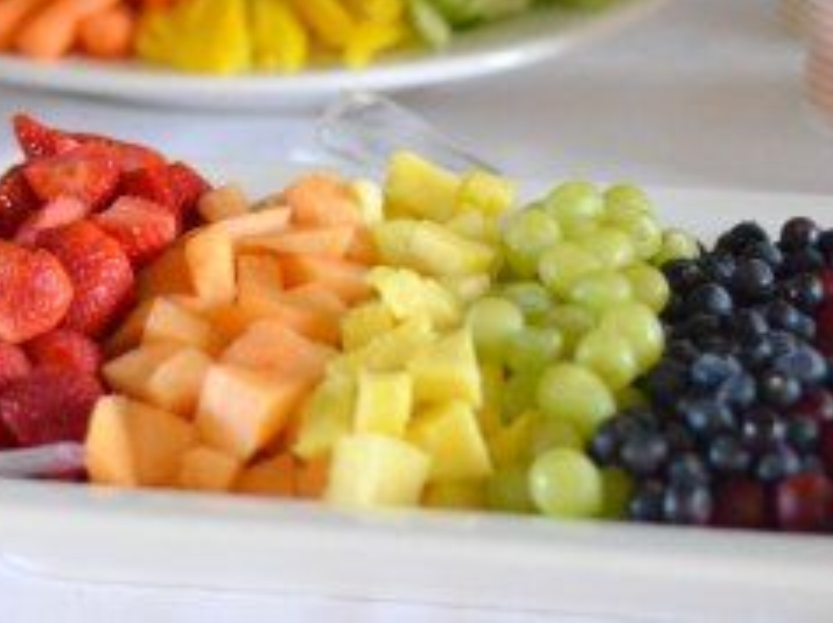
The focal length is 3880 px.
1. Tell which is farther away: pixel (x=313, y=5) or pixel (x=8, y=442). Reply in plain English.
Between pixel (x=313, y=5) and pixel (x=8, y=442), the greater distance from the camera belongs to pixel (x=313, y=5).
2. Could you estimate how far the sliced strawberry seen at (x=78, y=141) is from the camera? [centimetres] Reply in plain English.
Along the camera's viewing axis, the sliced strawberry seen at (x=78, y=141) is 129.1 centimeters out.
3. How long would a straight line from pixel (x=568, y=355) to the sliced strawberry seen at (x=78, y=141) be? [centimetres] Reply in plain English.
The distance from pixel (x=568, y=355) to the sliced strawberry seen at (x=78, y=141) is 19.6 centimeters.
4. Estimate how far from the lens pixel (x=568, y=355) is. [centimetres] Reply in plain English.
The distance from the camera to pixel (x=568, y=355) is 118.5 centimeters.
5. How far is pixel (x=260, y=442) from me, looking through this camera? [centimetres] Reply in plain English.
Relative to the camera, pixel (x=260, y=442) sits at a depth of 115.3 centimeters.
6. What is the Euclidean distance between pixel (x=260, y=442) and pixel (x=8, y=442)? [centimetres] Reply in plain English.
Pixel (x=260, y=442) and pixel (x=8, y=442) are 8.0 centimeters apart.
